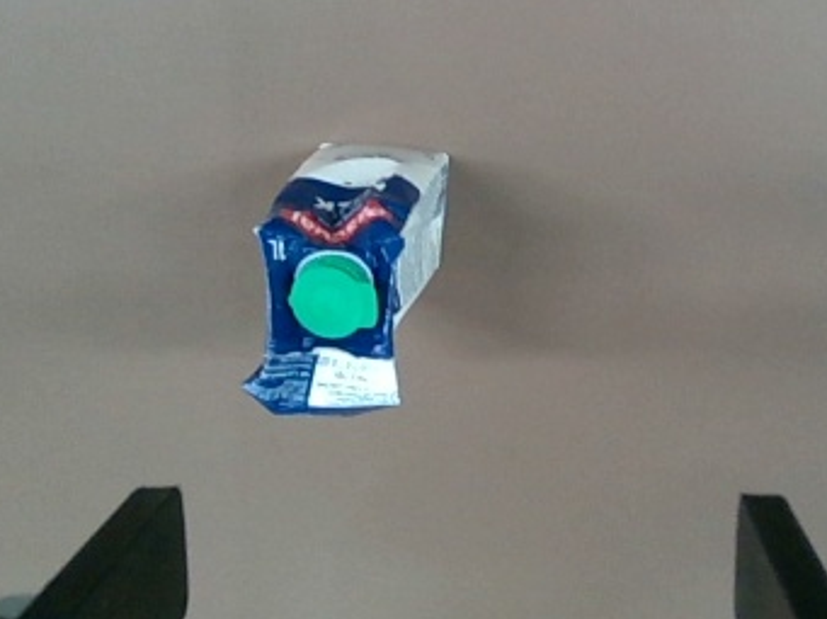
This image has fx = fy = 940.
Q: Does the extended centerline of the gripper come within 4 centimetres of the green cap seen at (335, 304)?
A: nope
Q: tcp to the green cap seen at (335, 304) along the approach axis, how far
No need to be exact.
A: 20 centimetres
